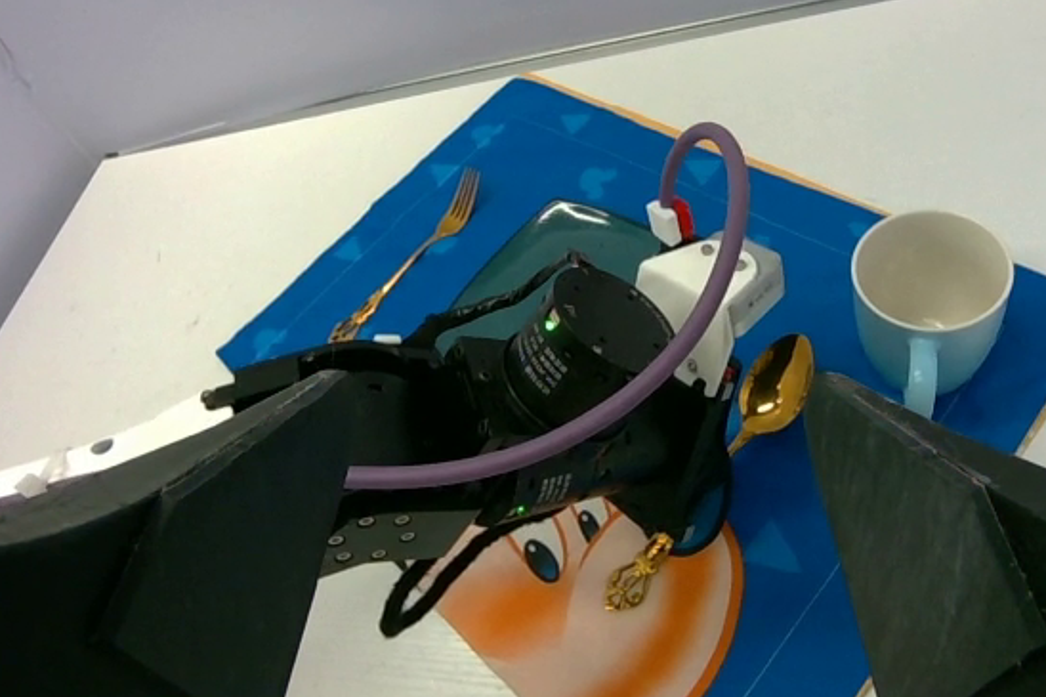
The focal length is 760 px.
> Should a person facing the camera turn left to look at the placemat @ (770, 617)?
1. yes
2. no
1.
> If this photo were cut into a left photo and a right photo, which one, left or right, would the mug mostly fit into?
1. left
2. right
2.
